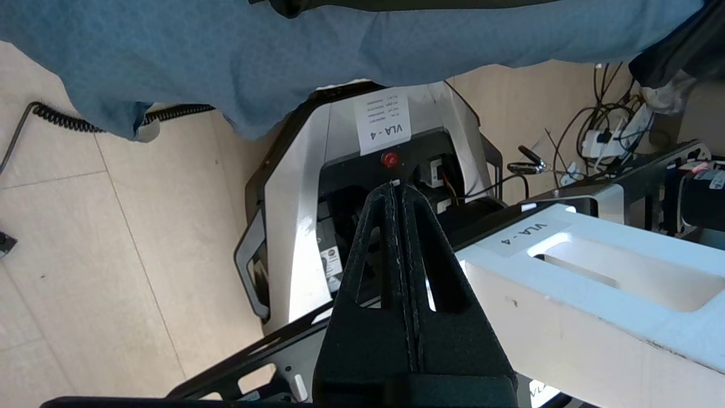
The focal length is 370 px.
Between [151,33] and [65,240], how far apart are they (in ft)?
2.210

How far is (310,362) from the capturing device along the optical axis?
335 mm

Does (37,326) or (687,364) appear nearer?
(687,364)

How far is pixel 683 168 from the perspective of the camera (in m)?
0.522

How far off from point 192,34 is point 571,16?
30.6cm

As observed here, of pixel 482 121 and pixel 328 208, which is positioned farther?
pixel 482 121

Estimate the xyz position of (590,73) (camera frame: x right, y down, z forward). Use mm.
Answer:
(737, -434, 1172)

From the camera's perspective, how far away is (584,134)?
125.3 cm

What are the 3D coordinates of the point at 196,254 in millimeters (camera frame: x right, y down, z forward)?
(-358, 100, 800)

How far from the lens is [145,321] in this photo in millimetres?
798

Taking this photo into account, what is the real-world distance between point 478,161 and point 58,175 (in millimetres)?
774

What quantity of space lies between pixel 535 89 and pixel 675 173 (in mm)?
645

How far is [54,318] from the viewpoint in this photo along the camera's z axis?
2.340ft

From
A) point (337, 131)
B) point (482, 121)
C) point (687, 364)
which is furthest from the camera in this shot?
point (482, 121)

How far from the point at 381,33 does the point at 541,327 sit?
0.905 feet

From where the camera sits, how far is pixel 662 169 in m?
0.517

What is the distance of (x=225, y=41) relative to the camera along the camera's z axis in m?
0.204

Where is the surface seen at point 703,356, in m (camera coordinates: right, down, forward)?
(0.207, 0.089, 0.220)

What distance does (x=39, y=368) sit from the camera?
73.3cm

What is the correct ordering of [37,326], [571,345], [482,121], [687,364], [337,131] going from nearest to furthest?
[687,364], [571,345], [337,131], [37,326], [482,121]

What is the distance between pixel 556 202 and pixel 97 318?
0.869m

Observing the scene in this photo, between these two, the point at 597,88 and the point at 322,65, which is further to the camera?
the point at 597,88

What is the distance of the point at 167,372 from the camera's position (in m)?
0.862
